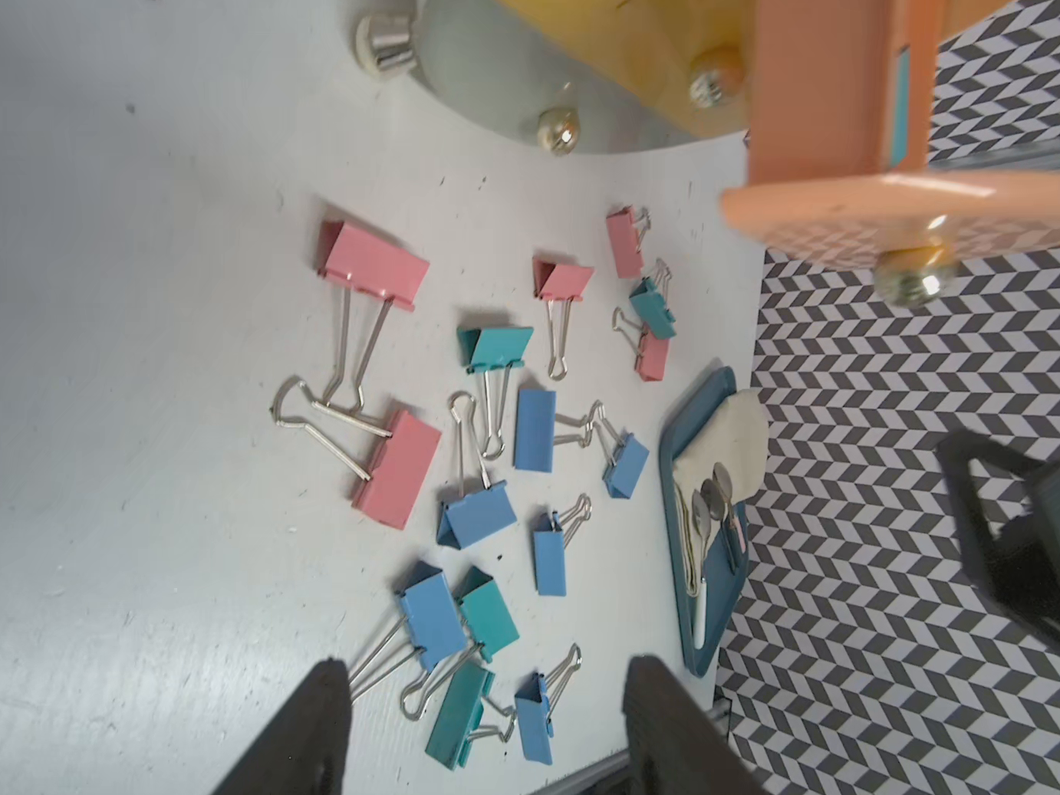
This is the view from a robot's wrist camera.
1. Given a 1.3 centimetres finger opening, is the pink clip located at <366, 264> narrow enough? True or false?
False
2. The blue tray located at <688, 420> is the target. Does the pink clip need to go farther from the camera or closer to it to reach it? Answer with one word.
farther
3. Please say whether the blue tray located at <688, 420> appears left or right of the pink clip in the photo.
right
